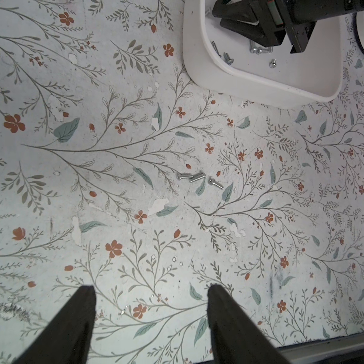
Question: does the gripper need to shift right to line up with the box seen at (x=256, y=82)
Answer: Yep

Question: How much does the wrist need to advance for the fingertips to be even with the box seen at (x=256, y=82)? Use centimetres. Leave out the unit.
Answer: 20.1

